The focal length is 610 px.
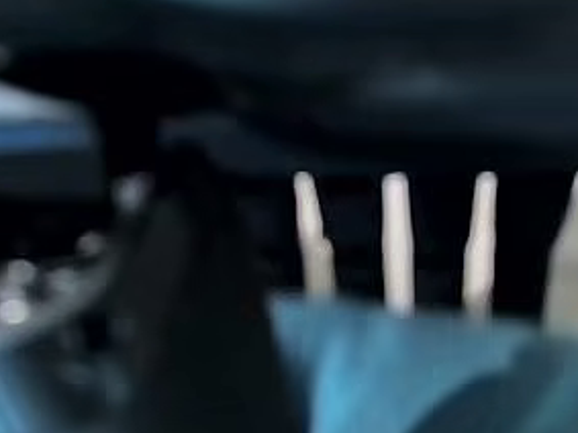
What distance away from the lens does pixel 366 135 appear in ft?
0.234

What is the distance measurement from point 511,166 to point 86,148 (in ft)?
0.158

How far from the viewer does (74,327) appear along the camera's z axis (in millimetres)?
52

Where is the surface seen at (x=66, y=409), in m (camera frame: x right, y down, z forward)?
(-0.017, 0.016, 0.053)

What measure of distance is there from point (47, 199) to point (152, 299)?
14 millimetres

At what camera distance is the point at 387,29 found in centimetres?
5.2

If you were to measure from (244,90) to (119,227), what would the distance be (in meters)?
0.017

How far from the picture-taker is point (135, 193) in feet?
0.198

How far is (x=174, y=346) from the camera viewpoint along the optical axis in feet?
0.193

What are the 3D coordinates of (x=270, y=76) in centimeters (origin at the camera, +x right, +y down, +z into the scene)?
(-0.1, -1.3, 6.1)

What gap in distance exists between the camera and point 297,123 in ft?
0.230

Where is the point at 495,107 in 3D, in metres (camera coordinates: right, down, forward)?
(0.021, -0.011, 0.062)

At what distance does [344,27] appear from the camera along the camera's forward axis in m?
0.052

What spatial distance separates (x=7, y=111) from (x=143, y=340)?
22mm

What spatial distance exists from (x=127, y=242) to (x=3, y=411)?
0.053 ft

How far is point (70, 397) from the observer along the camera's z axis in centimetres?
5.3

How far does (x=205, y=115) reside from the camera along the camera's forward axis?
0.069 m
